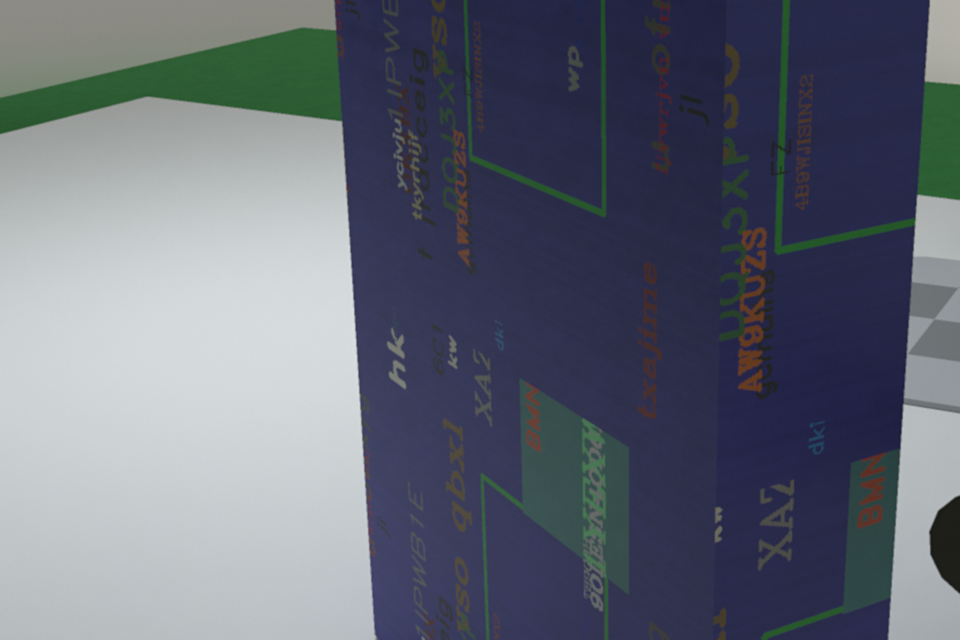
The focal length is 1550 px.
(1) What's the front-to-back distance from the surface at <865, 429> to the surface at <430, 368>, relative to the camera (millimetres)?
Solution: 104
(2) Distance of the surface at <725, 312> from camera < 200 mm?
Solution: no
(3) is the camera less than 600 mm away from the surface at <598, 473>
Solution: yes
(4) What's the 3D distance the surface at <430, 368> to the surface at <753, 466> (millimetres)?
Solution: 140
